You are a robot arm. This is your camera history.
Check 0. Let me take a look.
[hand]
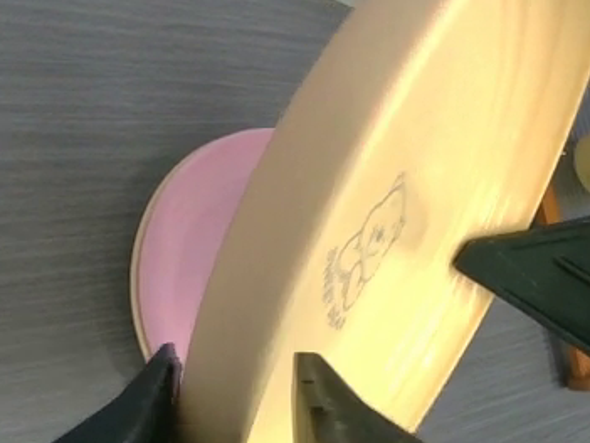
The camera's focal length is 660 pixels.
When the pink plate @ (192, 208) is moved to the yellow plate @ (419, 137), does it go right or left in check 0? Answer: Right
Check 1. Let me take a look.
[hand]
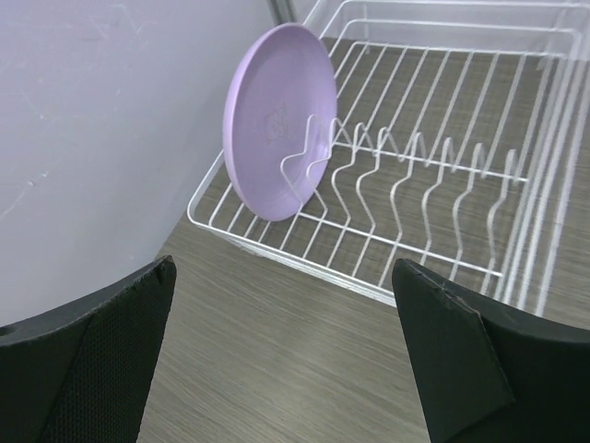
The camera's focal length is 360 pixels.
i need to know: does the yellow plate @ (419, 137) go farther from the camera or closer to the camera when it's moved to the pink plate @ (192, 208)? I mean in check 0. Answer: Farther
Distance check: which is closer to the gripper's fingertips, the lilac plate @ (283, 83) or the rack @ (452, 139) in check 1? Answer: The lilac plate
